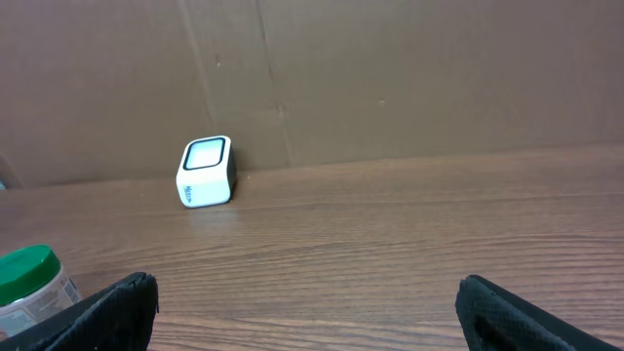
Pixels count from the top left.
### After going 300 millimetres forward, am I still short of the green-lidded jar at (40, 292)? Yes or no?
No.

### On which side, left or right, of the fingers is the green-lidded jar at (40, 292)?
Left.

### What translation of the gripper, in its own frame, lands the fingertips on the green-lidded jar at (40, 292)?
Left 275 millimetres; down 170 millimetres; forward 167 millimetres.

